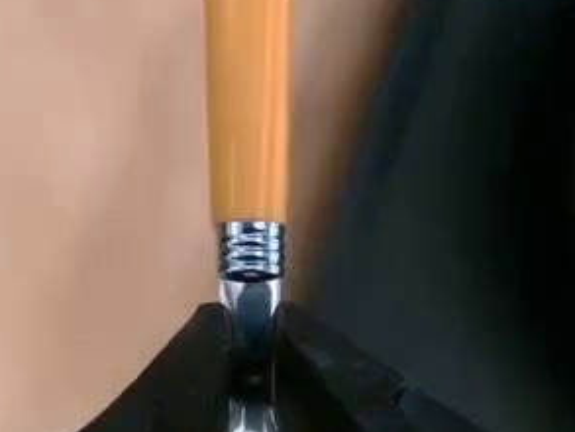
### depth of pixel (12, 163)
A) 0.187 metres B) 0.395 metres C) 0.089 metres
A)

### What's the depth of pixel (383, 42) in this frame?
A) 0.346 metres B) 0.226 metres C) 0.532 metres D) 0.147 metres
B)

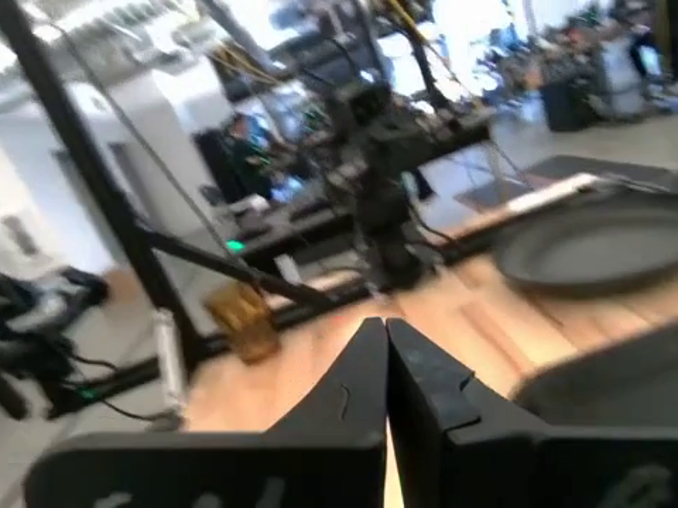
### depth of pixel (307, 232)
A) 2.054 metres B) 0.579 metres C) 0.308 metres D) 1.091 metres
D)

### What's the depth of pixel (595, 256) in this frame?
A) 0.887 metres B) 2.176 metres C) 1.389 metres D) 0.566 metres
D)

